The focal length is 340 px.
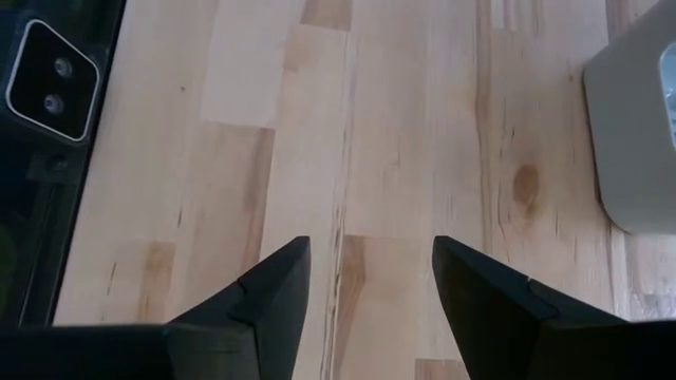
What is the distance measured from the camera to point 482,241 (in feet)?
0.661

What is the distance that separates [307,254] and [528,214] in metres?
0.165

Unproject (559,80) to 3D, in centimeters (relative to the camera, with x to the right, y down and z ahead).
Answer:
(14.4, -7.4, 22.8)

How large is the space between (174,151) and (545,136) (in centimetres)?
22.6

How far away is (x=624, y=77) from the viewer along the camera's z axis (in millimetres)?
195

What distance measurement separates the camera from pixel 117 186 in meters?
0.182

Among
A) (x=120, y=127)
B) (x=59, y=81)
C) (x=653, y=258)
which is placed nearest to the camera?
(x=59, y=81)

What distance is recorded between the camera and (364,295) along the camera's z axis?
0.615ft

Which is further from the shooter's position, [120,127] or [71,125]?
[120,127]

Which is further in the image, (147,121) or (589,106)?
(589,106)

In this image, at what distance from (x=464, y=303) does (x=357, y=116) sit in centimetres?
14.3

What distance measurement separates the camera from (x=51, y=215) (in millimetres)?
174

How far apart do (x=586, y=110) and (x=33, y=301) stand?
0.339 meters

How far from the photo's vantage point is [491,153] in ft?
0.697

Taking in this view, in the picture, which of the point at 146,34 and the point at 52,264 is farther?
the point at 146,34

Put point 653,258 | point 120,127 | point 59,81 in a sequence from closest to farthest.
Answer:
point 59,81, point 120,127, point 653,258

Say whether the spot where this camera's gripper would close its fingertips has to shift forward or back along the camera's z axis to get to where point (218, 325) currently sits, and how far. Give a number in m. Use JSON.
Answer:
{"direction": "back", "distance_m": 0.053}

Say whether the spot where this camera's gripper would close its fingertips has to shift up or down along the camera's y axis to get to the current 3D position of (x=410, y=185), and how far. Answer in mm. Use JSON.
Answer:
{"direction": "up", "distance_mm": 22}

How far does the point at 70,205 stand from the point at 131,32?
0.104 meters

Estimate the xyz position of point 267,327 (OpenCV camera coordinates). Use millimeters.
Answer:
(-15, 26, 65)

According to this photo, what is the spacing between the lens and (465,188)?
206mm

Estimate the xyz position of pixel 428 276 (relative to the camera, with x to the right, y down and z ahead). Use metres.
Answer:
(0.047, 0.048, 0.194)

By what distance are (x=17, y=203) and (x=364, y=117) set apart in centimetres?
19.0

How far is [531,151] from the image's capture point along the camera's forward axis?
0.710ft

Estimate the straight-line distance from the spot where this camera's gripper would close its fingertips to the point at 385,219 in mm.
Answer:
88

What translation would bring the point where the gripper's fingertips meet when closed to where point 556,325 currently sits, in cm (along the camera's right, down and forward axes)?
(2.4, 0.3, -5.4)

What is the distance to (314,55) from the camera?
210 millimetres
